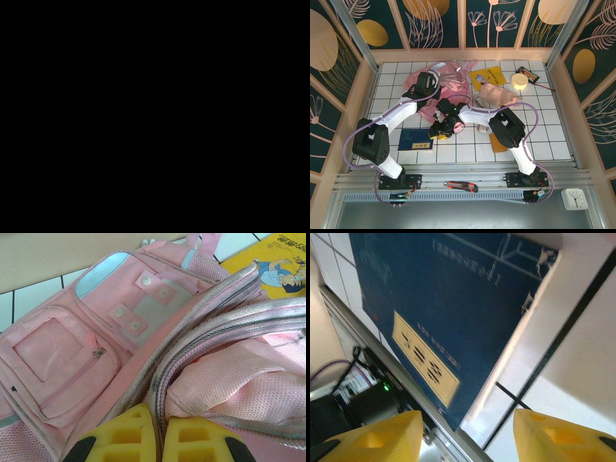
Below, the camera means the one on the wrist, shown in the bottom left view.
The pink student bag at (72, 352) or pixel (11, 246): which one is farther away from the camera?
[A] pixel (11, 246) [B] the pink student bag at (72, 352)
=> A
From the camera, how far is pixel (235, 388)?
[A] 5.7 inches [B] 2.7 inches
=> B
Give an estimate of the distance between the pink student bag at (72, 352) and pixel (42, 348).
[A] 0.8 inches [B] 1.7 inches
=> B
Ranking pixel (42, 348) and pixel (175, 396) by distance from the camera, which comes out farther?
[A] pixel (42, 348) [B] pixel (175, 396)
=> A
